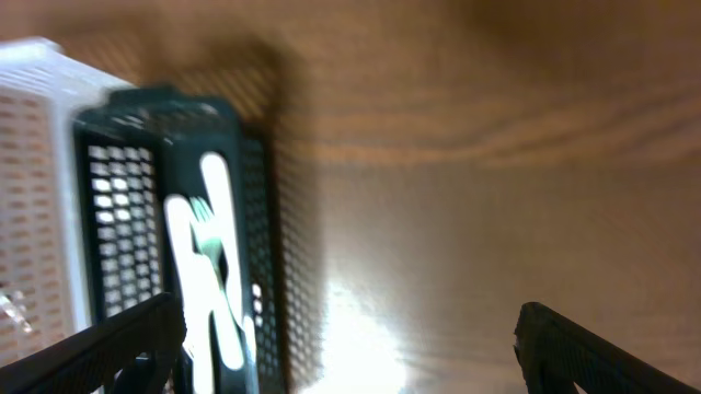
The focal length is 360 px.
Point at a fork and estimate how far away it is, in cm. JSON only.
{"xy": [205, 226], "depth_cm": 31.6}
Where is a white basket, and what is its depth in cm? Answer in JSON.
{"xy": [52, 85], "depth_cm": 34.3}
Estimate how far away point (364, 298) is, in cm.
30.9
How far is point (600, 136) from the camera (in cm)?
26.6
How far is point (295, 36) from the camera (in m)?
0.301
